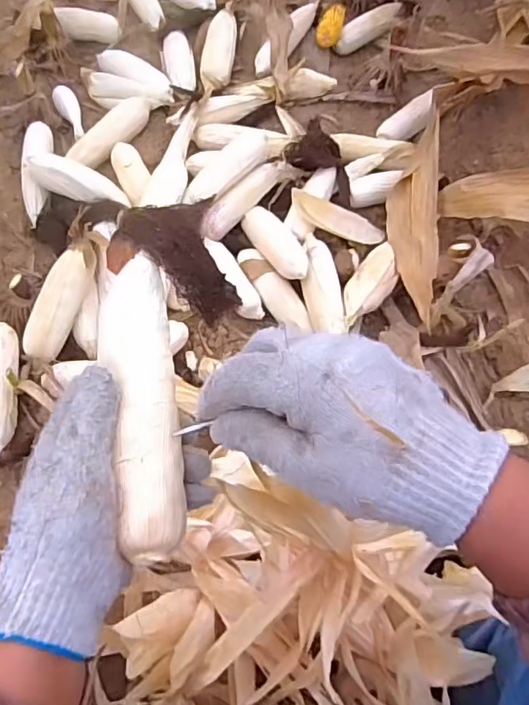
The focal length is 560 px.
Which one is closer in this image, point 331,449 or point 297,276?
point 331,449

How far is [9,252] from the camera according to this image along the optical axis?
3.015ft

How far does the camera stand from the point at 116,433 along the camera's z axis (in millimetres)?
324

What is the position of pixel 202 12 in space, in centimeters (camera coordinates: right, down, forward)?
(-13.4, -72.3, 116.6)

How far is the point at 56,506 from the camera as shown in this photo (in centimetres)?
28.7

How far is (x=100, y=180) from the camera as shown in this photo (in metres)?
0.929

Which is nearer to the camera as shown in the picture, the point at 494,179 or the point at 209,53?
the point at 494,179

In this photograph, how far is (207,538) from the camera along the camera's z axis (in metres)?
0.686

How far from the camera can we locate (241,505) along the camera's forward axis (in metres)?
0.519

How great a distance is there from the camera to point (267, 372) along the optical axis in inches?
11.68

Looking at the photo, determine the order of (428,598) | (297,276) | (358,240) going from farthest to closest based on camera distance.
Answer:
1. (358,240)
2. (297,276)
3. (428,598)

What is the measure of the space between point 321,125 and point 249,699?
3.169ft

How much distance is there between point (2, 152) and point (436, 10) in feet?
3.215

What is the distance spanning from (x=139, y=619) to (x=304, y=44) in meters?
1.100

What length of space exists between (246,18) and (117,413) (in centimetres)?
112.9

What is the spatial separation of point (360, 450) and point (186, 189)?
0.729 meters

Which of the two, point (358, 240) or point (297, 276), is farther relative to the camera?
point (358, 240)

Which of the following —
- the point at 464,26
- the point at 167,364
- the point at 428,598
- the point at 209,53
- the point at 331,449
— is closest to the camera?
the point at 331,449

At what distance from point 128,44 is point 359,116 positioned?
512 millimetres

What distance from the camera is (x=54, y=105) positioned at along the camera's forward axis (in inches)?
41.14

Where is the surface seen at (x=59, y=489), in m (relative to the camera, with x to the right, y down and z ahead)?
(-0.108, 0.072, 0.290)

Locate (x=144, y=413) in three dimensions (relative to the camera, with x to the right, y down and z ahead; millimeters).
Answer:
(-72, 36, 331)

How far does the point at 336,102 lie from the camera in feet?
3.684
